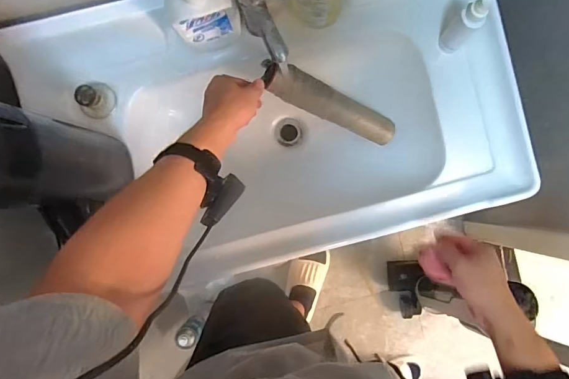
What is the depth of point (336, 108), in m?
0.686
